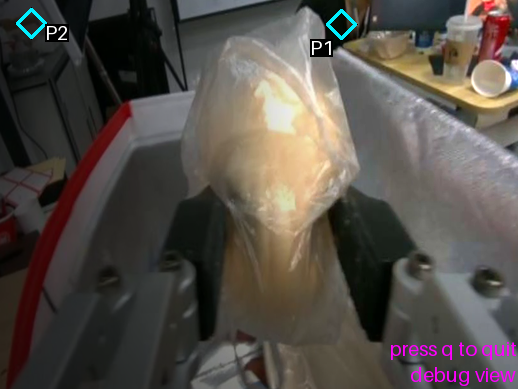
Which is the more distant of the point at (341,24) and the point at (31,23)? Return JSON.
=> {"estimate": "point at (31,23)"}
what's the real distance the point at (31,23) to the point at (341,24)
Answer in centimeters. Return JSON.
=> {"estimate_cm": 183.5}
